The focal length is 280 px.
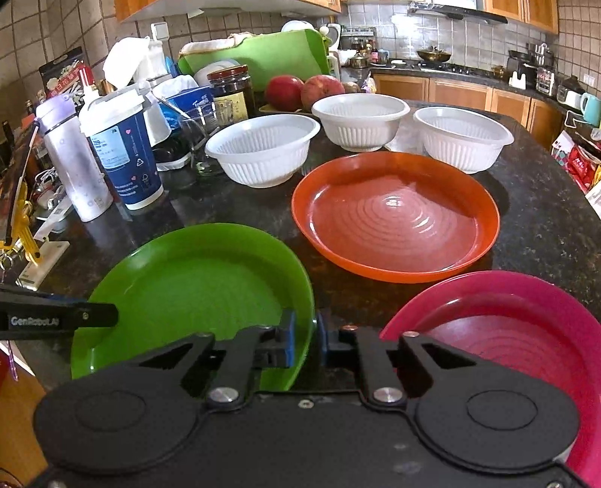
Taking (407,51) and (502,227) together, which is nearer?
(502,227)

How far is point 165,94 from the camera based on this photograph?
38.7 cm

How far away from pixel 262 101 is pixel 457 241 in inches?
23.92

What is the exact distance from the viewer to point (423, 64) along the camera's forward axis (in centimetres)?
216.8

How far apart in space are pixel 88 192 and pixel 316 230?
35.0 centimetres

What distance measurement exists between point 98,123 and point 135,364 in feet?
1.050

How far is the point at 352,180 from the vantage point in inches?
11.97

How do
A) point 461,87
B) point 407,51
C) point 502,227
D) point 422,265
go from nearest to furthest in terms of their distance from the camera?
point 422,265 < point 502,227 < point 461,87 < point 407,51

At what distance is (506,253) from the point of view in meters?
0.205

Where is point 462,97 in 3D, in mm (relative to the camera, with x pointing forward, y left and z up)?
(2016, -1402, 1369)

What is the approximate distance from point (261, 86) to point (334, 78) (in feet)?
1.040

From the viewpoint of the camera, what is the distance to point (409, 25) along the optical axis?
212.8 centimetres

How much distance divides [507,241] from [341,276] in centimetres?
16.4

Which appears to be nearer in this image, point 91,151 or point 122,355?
point 122,355

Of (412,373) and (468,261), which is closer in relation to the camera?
(412,373)

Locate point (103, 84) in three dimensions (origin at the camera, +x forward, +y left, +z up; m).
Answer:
(0.463, 0.509, 0.402)

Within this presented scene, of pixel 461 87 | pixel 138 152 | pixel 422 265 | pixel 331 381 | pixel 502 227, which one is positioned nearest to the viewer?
pixel 331 381

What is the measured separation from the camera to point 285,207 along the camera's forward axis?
290 mm

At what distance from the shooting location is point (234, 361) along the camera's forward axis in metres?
0.071

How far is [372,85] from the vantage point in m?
1.906

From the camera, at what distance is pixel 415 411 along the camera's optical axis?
49mm

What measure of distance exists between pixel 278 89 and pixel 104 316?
1.625ft

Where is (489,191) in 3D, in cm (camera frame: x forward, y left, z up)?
(27.7, -21.2, 6.5)
